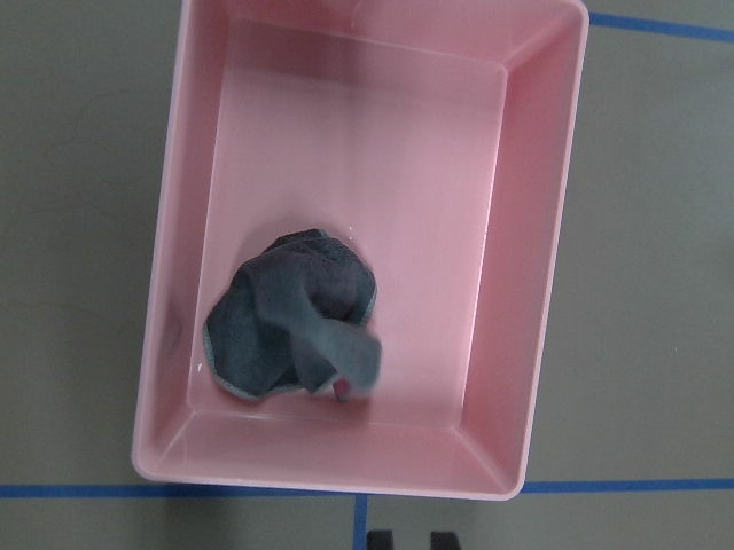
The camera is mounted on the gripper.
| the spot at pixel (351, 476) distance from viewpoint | 13.6 inches. |
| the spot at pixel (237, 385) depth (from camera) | 15.7 inches. |
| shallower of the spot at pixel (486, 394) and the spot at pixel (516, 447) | The spot at pixel (516, 447). |
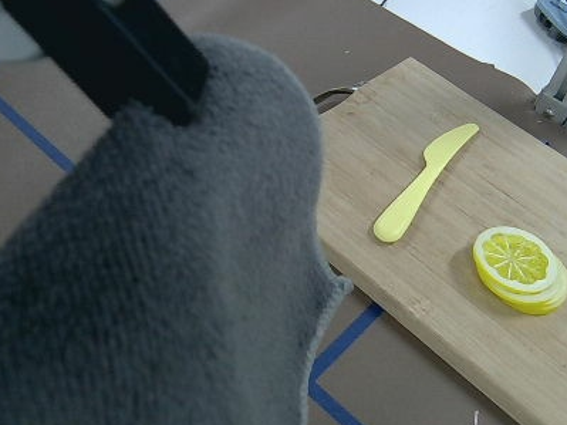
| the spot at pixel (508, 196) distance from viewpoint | 20.9 inches. |
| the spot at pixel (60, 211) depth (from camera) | 4.8 inches. |
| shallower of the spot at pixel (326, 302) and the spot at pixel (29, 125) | The spot at pixel (326, 302). |
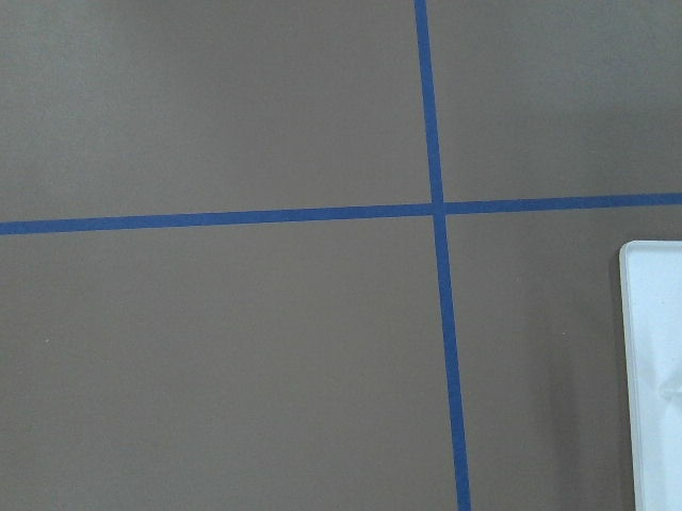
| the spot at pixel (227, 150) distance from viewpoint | 15.9 inches. |
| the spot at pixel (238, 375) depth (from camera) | 15.0 inches. |
